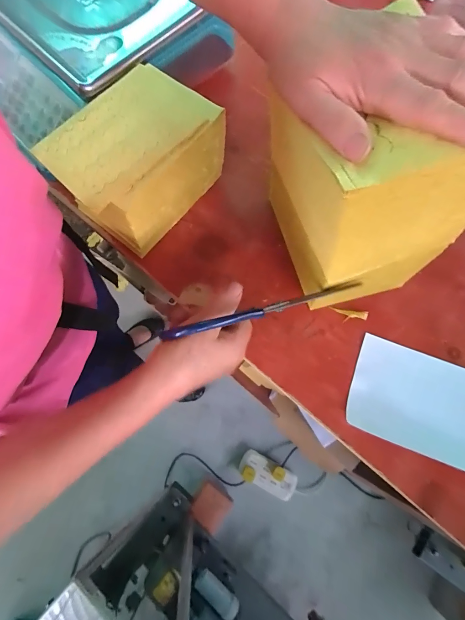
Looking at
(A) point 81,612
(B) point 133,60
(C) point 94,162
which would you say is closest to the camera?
(C) point 94,162

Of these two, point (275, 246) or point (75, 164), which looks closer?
point (75, 164)

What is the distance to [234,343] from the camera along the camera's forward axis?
287 millimetres

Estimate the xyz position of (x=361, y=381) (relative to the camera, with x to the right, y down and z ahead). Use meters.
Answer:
(0.148, 0.082, 0.363)

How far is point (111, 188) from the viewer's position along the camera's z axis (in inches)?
12.12

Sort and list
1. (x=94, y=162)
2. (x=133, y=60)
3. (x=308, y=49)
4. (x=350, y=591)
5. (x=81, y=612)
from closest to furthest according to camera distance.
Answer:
(x=308, y=49), (x=94, y=162), (x=133, y=60), (x=350, y=591), (x=81, y=612)

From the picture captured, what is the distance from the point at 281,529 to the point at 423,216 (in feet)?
3.96

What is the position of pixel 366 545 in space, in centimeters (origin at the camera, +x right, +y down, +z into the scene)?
(44.8, 79.4, 106.8)

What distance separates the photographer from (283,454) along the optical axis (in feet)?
3.74

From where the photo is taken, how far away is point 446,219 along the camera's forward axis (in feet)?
0.83

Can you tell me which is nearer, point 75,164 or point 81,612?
point 75,164

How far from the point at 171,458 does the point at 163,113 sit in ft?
3.65

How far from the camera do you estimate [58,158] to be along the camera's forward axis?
0.31m

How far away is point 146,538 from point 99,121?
3.416 feet

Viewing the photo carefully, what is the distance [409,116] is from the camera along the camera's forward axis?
207 millimetres

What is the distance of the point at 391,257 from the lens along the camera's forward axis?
0.29 m

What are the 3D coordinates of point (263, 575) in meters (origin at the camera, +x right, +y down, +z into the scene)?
(0.103, 0.904, 1.062)

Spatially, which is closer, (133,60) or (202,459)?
(133,60)

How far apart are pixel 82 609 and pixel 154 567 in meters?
1.28

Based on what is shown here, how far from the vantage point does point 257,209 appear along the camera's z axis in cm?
41.7

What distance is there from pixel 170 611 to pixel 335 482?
69.7 centimetres

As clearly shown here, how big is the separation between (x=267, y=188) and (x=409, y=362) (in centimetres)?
28.4

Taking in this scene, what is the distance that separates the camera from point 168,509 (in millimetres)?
954
